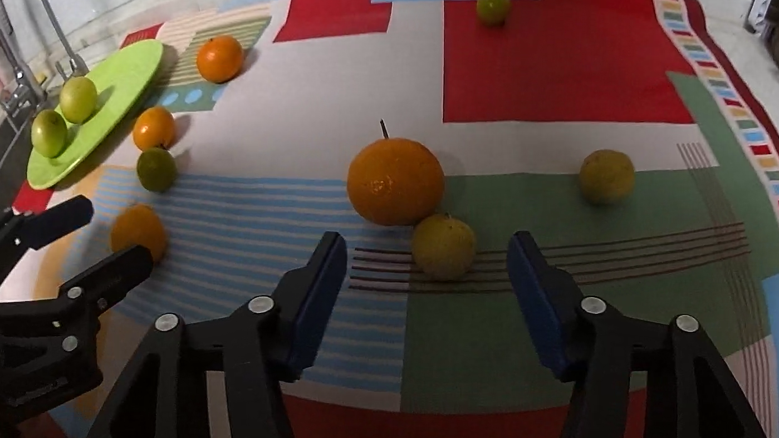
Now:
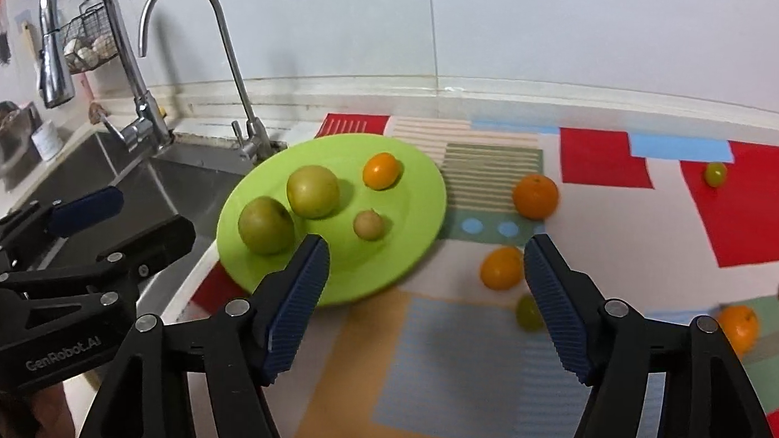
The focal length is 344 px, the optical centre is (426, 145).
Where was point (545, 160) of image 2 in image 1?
[271, 25]
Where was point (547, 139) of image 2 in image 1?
[278, 4]
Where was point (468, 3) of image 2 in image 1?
out of view
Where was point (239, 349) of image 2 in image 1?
on the gripper
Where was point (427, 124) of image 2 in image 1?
[187, 20]
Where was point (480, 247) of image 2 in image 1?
hidden
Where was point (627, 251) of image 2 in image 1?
[299, 103]
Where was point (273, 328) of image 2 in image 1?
on the gripper
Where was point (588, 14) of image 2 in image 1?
out of view
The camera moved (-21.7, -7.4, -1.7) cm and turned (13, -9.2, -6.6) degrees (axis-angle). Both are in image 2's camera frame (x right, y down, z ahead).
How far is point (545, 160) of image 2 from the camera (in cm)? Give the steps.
In image 1: (271, 25)
Lens distortion: too large to triangulate
Depth ≈ 35.0 cm
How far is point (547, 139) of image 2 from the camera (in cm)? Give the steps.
In image 1: (278, 4)
Lens distortion: too large to triangulate
Depth ≈ 36.8 cm
